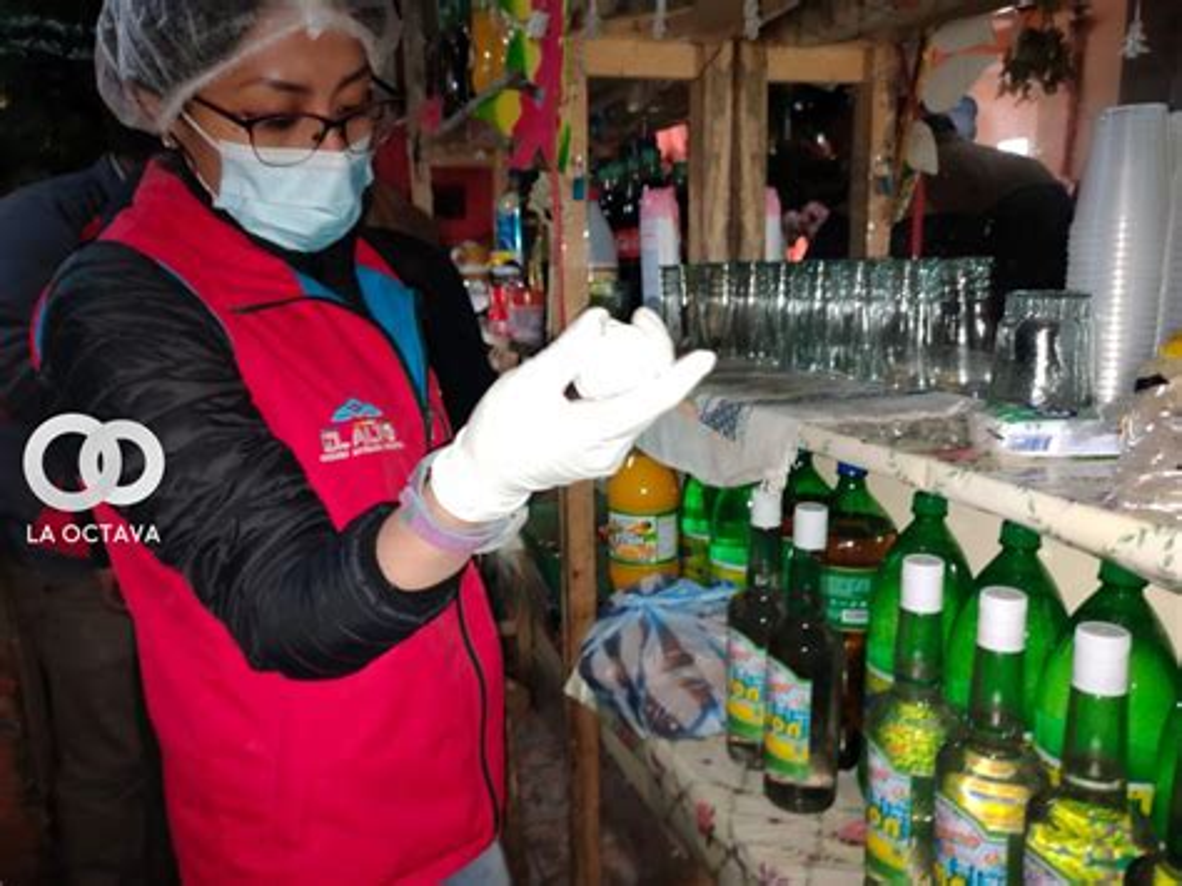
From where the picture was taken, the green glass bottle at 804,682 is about 887 mm away.
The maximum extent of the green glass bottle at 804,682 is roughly 242 mm.
